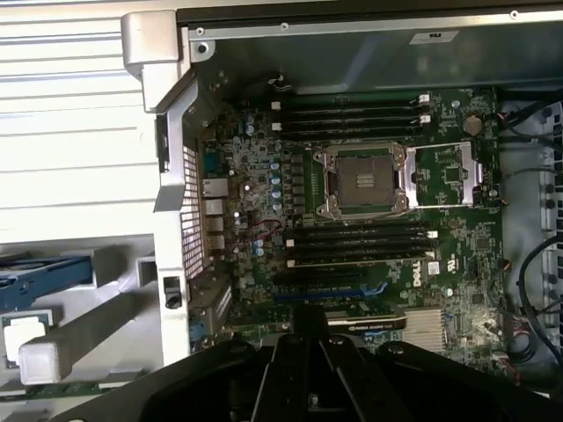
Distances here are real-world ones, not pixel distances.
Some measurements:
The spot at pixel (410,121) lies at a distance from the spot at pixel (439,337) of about 0.223 metres.
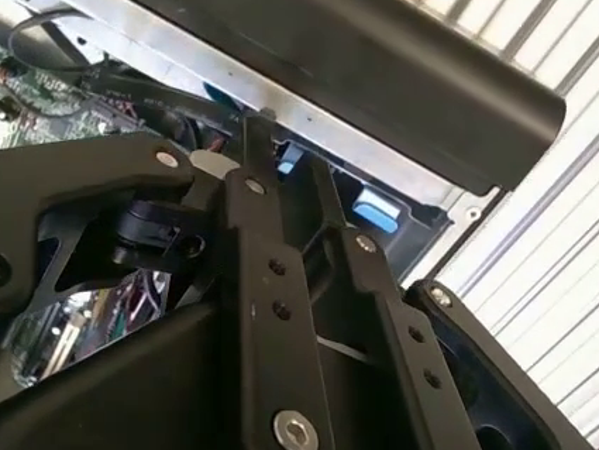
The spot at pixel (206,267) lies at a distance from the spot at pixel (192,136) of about 0.236 metres.
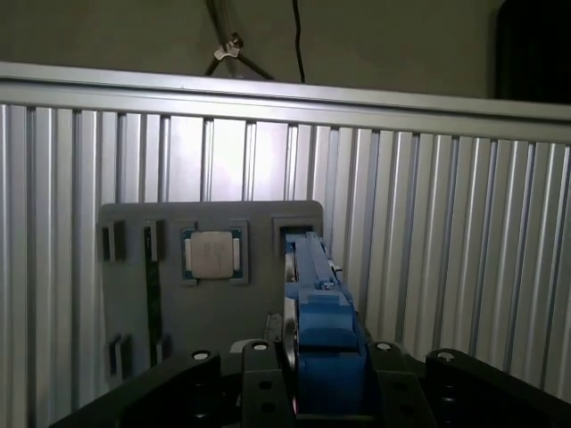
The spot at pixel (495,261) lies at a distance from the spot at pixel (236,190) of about 0.272 metres.
